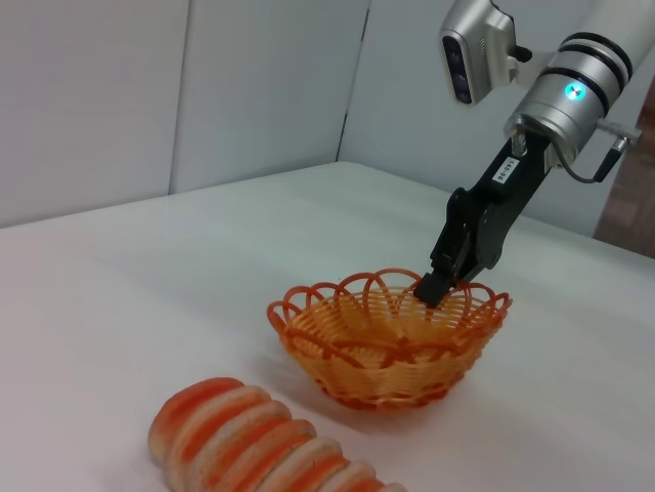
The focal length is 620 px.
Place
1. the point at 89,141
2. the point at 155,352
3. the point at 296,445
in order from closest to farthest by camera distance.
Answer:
the point at 296,445, the point at 155,352, the point at 89,141

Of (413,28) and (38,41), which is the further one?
(413,28)

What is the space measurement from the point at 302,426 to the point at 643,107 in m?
0.698

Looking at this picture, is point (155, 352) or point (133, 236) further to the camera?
point (133, 236)

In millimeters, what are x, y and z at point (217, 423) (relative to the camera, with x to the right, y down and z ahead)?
(-42, 71, 256)

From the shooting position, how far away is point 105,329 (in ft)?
1.223

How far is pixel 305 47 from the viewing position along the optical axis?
2.517 feet

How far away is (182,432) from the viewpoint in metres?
0.253

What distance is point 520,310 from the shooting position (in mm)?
533

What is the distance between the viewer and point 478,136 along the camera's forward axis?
2.815 feet

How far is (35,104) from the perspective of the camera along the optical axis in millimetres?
463

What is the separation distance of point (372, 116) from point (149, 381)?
2.188 feet

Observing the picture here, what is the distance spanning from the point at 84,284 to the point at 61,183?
128 mm

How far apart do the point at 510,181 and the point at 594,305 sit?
0.278 meters

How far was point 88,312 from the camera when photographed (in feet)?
1.271

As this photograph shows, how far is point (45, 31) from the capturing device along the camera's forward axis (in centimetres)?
45.2

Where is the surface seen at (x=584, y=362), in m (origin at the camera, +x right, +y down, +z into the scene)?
(0.195, 0.084, 0.464)

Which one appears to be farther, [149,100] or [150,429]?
[149,100]

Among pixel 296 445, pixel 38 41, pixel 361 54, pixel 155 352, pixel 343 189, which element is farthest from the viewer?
pixel 361 54

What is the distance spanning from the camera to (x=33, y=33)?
0.444 metres

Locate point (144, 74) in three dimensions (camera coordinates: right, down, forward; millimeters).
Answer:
(-153, -152, 549)

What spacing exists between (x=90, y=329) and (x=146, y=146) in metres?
0.253

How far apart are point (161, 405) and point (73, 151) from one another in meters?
0.274
